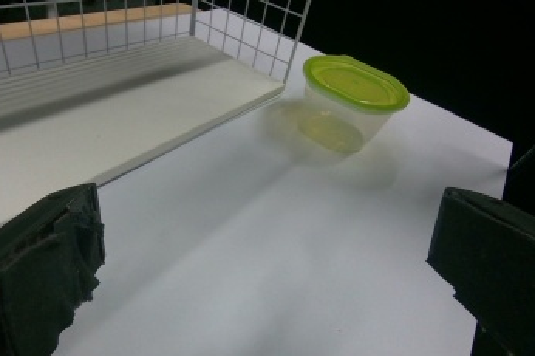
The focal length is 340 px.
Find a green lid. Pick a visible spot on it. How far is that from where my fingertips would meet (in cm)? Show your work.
Where the fingertips would meet: pixel (263, 208), depth ≈ 11.4 cm
Green lid: pixel (345, 79), depth ≈ 32.7 cm
Ahead = object depth - fingertip depth = 32.7 - 11.4 = 21.3 cm
Right of the fingertips ≈ 9.8 cm
Down from the fingertips ≈ -11.1 cm
Distance = √(ahead² + right² + down²) = √(21.3² + 9.8² + (-11.1)²) = 25.9 cm
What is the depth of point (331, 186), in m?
0.295
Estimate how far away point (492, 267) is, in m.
0.071
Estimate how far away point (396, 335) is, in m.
0.203
